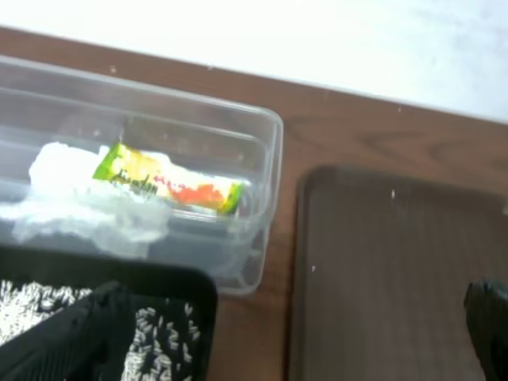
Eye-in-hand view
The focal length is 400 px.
Prompt: I need to know whether the black tray near (167,286) is less than 65cm from the hand's fingertips. Return JSON.
Response: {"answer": true}

